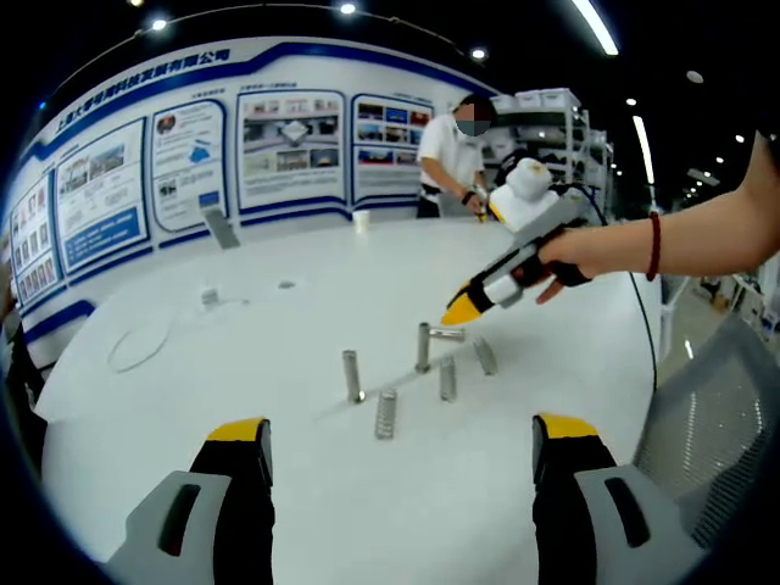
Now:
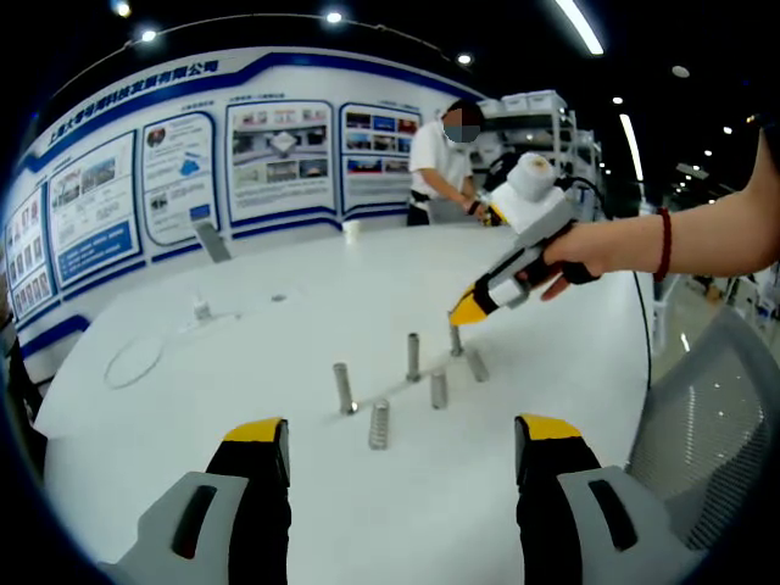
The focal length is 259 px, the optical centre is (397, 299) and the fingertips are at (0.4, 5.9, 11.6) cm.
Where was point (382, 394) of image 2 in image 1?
[389, 383]
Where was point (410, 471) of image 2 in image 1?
[417, 463]
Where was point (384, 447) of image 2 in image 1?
[390, 438]
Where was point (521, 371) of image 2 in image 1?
[528, 367]
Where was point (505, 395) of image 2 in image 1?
[514, 390]
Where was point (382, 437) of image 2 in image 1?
[388, 427]
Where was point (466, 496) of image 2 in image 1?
[475, 491]
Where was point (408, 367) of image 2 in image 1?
[418, 357]
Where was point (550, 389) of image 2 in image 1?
[558, 387]
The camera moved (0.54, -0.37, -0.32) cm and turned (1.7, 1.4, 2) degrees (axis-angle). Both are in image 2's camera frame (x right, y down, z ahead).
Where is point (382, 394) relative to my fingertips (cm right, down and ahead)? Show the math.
Match in image 1: (389, 383)
Lens distortion: small
Corrected for the turn = (389, 383) rotated by (-1.7, -1.4, -2) degrees = (386, 392)
Parallax in x = 386 − 382 = 4 px, too small to triangulate
Depth by eye ≈ 26.4 cm
Right of the camera ≈ -1.6 cm
Down from the camera ≈ 10.2 cm
Offset = (right, down, depth) − fingertips = (-1.6, 10.2, 26.4) − (0.4, 5.9, 11.6) = (-2.0, 4.3, 14.8) cm
Between the fingers? no
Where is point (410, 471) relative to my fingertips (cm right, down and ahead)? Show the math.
Match in image 1: (417, 463)
Lens distortion: too large to triangulate
Depth by eye ≈ 17.6 cm
Right of the camera ≈ 1.1 cm
Down from the camera ≈ 13.9 cm
Offset = (right, down, depth) − fingertips = (1.1, 13.9, 17.6) − (0.4, 5.9, 11.6) = (0.7, 8.0, 6.0) cm
Between the fingers? no
